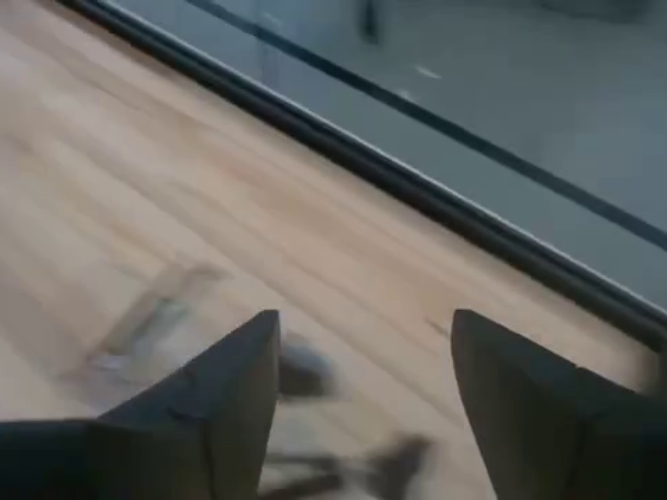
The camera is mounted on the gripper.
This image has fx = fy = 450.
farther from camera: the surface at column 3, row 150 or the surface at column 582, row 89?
The surface at column 582, row 89.
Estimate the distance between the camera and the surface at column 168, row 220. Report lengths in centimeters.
36.1 cm.
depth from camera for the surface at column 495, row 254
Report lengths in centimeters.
36.7 cm.
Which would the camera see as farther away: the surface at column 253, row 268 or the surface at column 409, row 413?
The surface at column 253, row 268.
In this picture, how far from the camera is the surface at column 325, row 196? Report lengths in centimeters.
38.6 cm.
